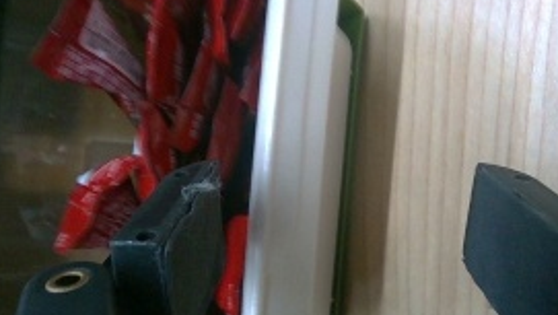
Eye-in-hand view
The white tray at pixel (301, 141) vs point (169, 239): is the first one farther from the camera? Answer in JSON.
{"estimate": true}
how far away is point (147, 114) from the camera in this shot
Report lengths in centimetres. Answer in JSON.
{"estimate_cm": 11.4}
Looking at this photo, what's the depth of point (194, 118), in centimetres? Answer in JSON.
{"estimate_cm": 11.7}
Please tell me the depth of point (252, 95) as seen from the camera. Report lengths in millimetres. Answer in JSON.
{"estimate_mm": 120}
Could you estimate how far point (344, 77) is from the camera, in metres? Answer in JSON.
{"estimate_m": 0.168}
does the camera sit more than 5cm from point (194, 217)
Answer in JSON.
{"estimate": true}
